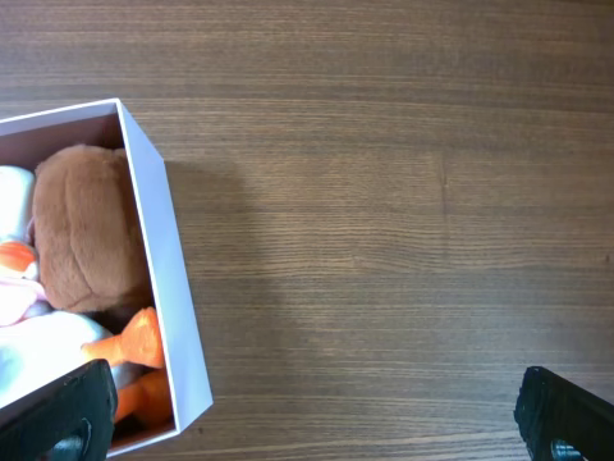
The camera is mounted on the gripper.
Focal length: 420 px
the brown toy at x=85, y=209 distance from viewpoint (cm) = 23.3
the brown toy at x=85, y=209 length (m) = 0.097
